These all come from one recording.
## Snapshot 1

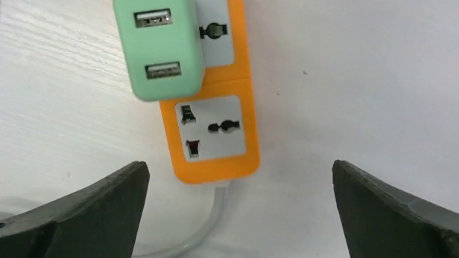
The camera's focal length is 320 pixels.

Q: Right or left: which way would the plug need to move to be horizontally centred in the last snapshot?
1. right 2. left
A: 1
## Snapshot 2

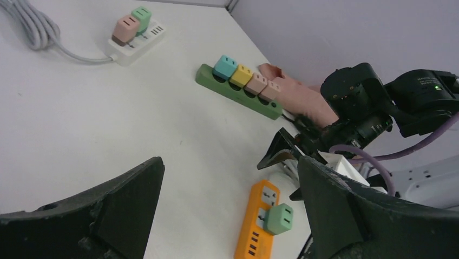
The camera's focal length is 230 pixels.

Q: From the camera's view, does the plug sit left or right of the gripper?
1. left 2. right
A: 1
